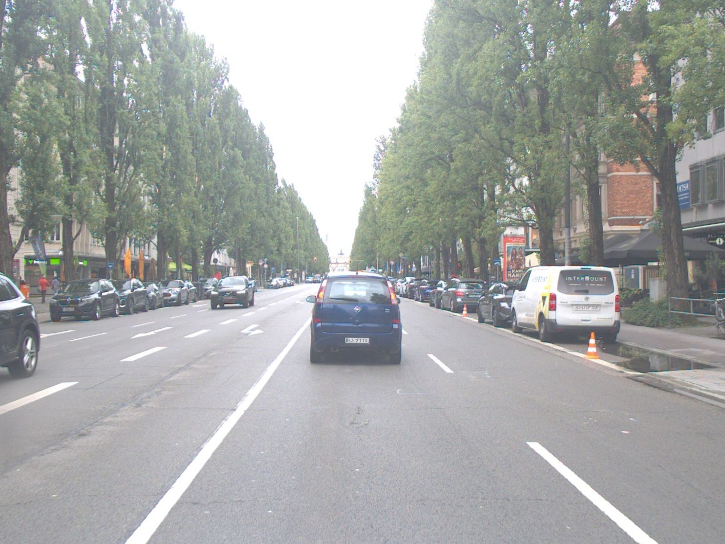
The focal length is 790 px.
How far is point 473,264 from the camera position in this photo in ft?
214

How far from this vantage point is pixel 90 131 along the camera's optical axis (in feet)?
155

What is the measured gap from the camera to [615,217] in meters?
50.9

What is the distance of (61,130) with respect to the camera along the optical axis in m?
36.9

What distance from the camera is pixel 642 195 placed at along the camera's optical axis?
50.9 m

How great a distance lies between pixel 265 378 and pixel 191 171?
6141 cm

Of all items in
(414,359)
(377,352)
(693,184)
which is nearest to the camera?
(377,352)

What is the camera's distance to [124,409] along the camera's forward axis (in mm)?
8991

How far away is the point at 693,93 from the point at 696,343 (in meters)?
5.87

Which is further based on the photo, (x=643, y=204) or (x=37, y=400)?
(x=643, y=204)

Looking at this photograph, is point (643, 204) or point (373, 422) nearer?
point (373, 422)

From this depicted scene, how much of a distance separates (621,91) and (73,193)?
1042 inches

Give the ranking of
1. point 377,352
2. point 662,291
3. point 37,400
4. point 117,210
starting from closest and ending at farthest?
point 37,400 < point 377,352 < point 662,291 < point 117,210

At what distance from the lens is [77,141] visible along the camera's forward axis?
45.9 m

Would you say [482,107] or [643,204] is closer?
[482,107]

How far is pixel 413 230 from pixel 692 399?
64304 mm

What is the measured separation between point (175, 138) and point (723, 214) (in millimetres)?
48972

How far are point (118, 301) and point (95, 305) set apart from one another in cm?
344

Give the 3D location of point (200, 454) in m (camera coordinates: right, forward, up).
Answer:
(-1.37, 6.66, -1.47)

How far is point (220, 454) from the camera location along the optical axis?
6870mm

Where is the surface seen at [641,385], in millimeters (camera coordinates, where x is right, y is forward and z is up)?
(4113, 11600, -1599)

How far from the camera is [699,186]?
3845 cm

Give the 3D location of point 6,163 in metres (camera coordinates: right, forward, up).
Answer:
(-16.88, 37.44, 4.91)
